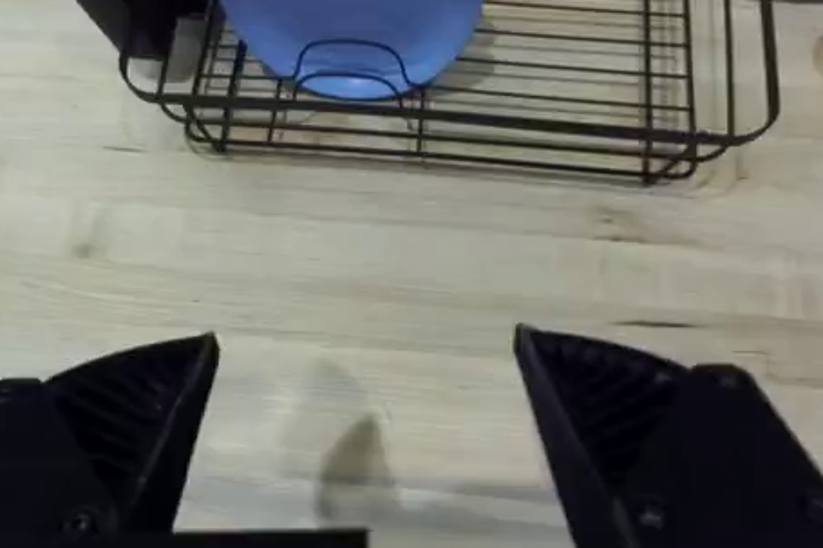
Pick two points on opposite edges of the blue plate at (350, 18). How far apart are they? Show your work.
Actual span ≈ 16.6 cm
Edge pixels: (236, 34), (471, 34)
Span in the image = 471 - 236 = 235 px
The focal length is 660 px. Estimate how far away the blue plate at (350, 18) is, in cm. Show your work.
Depth = focal length * actual span / span in the image = 660 * 16.6 / 235 = 46.6 cm
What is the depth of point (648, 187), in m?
0.482
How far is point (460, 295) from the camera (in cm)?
46.6
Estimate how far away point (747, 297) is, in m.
0.455
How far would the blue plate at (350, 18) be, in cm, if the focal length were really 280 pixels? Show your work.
Depth = focal length * actual span / span in the image = 280 * 16.6 / 235 = 19.8 cm
